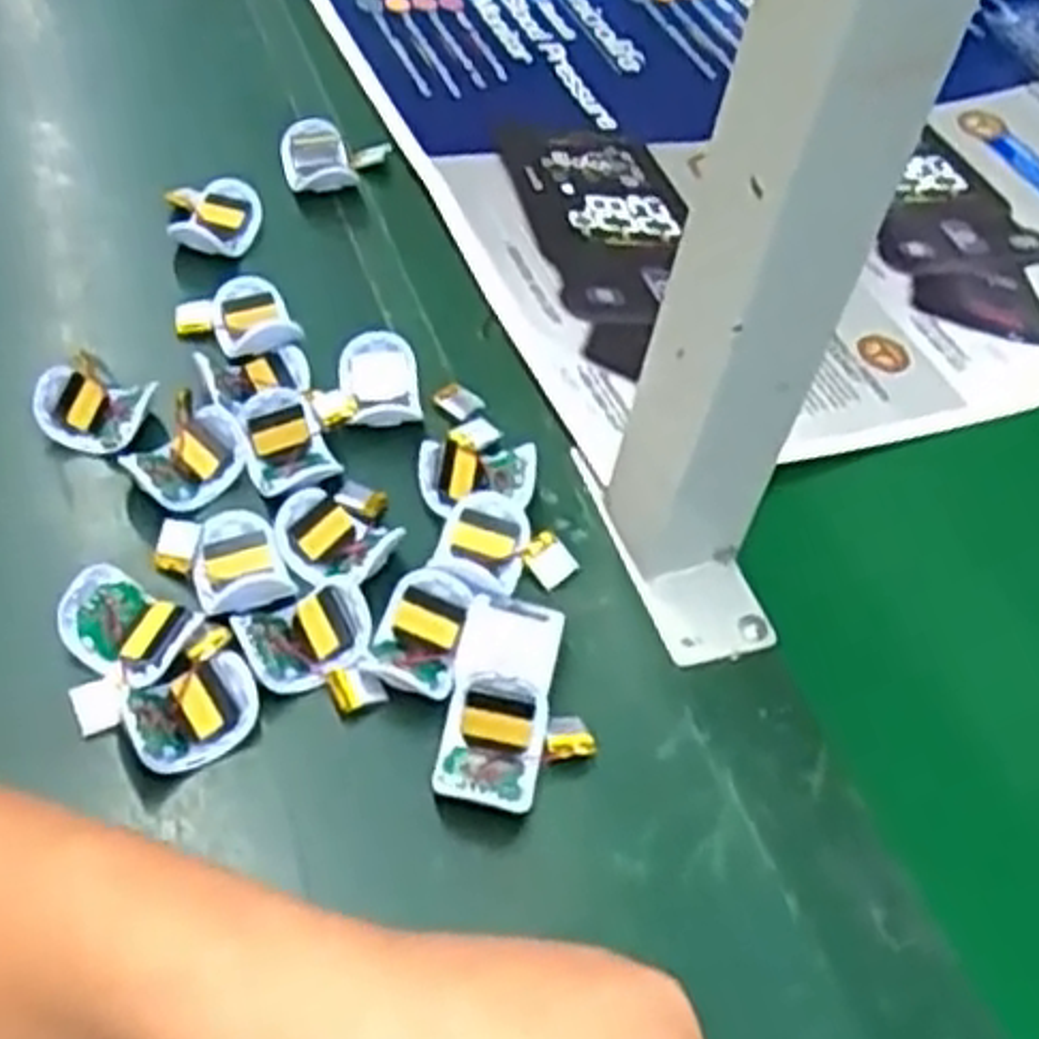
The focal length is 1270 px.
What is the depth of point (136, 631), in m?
0.397
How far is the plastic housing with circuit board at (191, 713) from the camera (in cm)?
38.8
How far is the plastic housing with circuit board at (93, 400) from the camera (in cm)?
47.3
